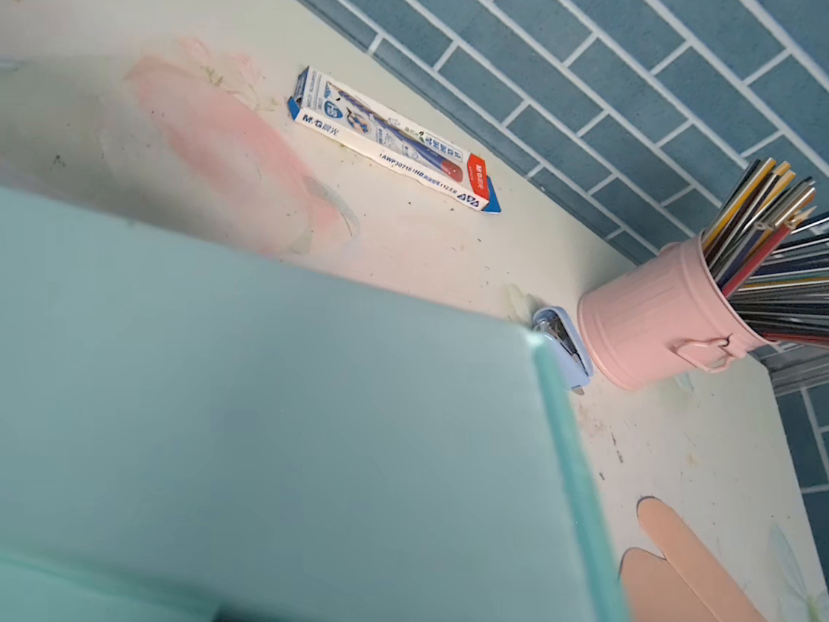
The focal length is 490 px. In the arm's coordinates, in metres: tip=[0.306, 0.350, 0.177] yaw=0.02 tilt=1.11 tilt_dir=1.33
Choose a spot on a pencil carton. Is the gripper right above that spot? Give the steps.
Pencil carton: pixel (328, 107)
Where the gripper would land: (182, 579)
Gap right in the picture ~ 0.053 m
Gap up in the picture ~ 0.297 m
Picture right, in the arm's axes = (cos(yaw), sin(yaw)) = (cos(0.02), sin(0.02)) = (1.000, 0.020)
Picture up, in the arm's axes = (-sin(yaw), cos(yaw)) = (-0.020, 1.000)
Move = gap right * picture right + gap up * picture up = 0.053 * (1.000, 0.020) + 0.297 * (-0.020, 1.000) = (0.047, 0.298) m
New position = tip + move = (0.306, 0.350) + (0.047, 0.298) = (0.353, 0.648) m
Distance to move = sqrt(0.047**2 + 0.298**2) = 0.302 m
Lined up (within 0.02 m)? 0.302 >= 0.02, so no
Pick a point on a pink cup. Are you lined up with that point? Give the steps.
Pink cup: pixel (658, 323)
Where the gripper would land: (182, 579)
Gap right in the picture ~ 0.324 m
Gap up in the picture ~ 0.164 m
Picture right, in the arm's axes = (cos(yaw), sin(yaw)) = (cos(0.02), sin(0.02)) = (1.000, 0.020)
Picture up, in the arm's axes = (-sin(yaw), cos(yaw)) = (-0.020, 1.000)
Move = gap right * picture right + gap up * picture up = 0.324 * (1.000, 0.020) + 0.164 * (-0.020, 1.000) = (0.321, 0.170) m
New position = tip + move = (0.306, 0.350) + (0.321, 0.170) = (0.627, 0.520) m
Distance to move = sqrt(0.321**2 + 0.170**2) = 0.363 m
Lined up (within 0.02 m)? 0.363 >= 0.02, so no
